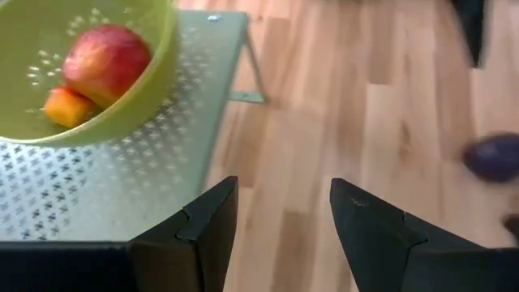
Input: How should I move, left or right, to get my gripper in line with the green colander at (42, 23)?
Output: left
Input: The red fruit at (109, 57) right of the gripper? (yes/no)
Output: No
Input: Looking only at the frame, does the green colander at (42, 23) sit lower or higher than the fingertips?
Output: Higher
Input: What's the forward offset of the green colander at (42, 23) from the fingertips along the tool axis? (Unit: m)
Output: 0.140
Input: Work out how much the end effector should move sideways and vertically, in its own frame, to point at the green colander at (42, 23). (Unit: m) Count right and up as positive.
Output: [-0.192, 0.079]
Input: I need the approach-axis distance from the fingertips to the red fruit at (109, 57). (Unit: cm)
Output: 8.9
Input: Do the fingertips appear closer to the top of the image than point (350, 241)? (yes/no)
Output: Yes
